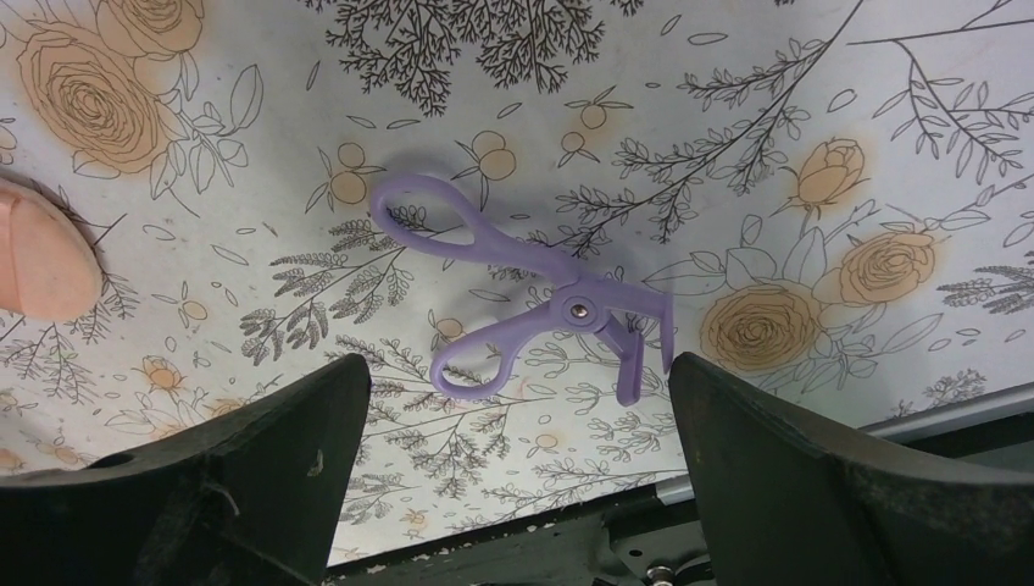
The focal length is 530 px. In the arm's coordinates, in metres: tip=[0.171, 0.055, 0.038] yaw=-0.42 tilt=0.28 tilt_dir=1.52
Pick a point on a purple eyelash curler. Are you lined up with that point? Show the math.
Purple eyelash curler: pixel (581, 309)
Spot straight below the gripper: (528, 308)
Gap right in the picture ~ 0.016 m
Gap up in the picture ~ 0.003 m
Picture right, in the arm's axes = (cos(yaw), sin(yaw)) = (cos(-0.42), sin(-0.42)) = (0.913, -0.408)
Picture up, in the arm's axes = (-sin(yaw), cos(yaw)) = (0.408, 0.913)
Move = gap right * picture right + gap up * picture up = 0.016 * (0.913, -0.408) + 0.003 * (0.408, 0.913) = (0.016, -0.004) m
Target = tip + move = (0.171, 0.055) + (0.016, -0.004) = (0.187, 0.051) m
Length of the move = sqrt(0.016**2 + (-0.004)**2) = 0.016 m
Lined up (within 0.02 m)? 0.016 < 0.02, so yes
